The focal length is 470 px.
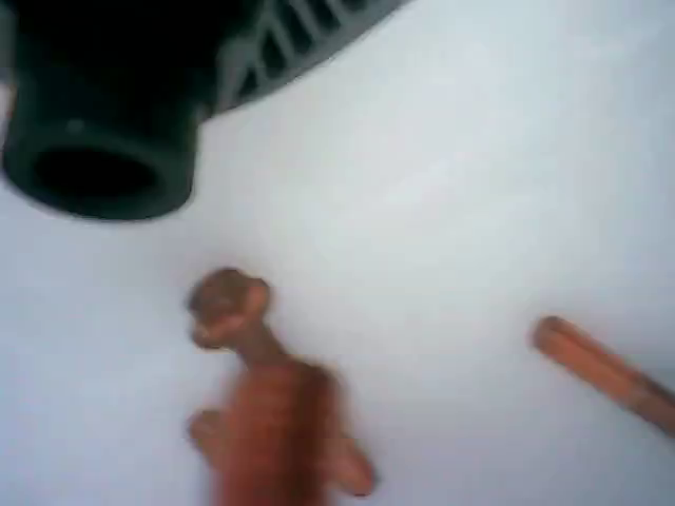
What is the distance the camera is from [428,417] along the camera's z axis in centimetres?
19.9

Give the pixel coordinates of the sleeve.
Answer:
[116, 116]

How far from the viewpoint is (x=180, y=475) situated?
0.624 feet

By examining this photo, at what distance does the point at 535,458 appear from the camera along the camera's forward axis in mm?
193

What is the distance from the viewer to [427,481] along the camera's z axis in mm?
188

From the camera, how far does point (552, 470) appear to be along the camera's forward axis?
19.1cm

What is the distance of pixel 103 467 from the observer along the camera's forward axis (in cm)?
19.1

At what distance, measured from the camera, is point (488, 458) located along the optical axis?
0.193 meters

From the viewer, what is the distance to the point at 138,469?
191 mm
